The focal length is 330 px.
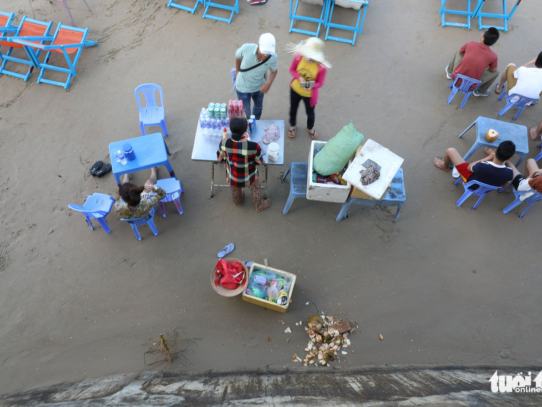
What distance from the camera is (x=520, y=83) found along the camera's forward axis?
564 cm

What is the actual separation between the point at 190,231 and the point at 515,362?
468 centimetres

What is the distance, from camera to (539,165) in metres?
5.77

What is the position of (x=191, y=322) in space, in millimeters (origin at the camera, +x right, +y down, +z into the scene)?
(-1053, 1577, 4383)

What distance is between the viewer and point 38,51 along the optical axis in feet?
23.2

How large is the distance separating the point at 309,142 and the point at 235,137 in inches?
88.1

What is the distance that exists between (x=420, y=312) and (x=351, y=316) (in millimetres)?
948

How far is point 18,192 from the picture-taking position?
537cm

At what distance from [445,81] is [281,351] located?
616cm

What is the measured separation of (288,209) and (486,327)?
3.13 meters

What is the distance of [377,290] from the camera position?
4606mm

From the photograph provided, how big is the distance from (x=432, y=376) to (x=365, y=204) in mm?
2257

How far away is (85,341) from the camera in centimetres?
428

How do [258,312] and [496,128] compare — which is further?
[496,128]

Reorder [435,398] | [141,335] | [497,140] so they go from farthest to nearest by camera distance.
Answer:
[497,140]
[141,335]
[435,398]

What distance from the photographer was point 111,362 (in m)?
4.13

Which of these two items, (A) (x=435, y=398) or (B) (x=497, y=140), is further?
(B) (x=497, y=140)

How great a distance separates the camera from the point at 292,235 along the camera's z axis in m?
5.02

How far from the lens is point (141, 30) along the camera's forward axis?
752 cm

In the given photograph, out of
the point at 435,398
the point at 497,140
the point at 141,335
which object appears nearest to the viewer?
the point at 435,398

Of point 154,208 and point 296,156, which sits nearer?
point 154,208

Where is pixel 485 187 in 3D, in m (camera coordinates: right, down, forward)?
(3.11, -0.23, 4.77)

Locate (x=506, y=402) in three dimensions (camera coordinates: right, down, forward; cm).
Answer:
(216, 182, 300)
